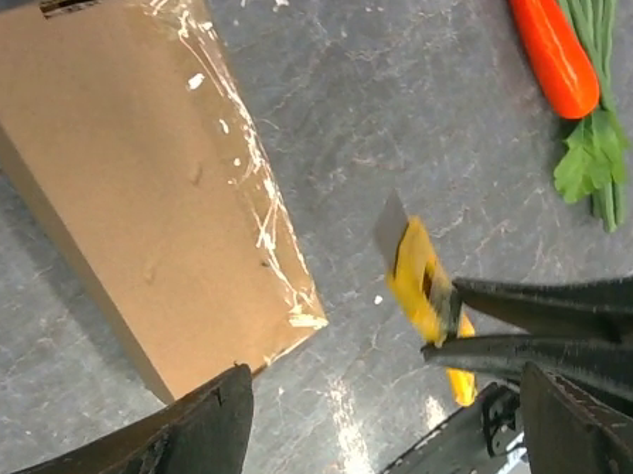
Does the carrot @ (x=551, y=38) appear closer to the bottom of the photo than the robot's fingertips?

No.

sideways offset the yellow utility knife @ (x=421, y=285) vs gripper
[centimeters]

Right 1.1cm.

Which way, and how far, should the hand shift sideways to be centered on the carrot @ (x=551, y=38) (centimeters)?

Right 13.2cm.

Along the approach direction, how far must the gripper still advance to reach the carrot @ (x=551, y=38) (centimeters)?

36.3cm.

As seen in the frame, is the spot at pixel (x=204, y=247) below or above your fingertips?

Above.

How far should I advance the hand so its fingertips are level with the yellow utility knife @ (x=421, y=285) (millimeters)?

24mm.

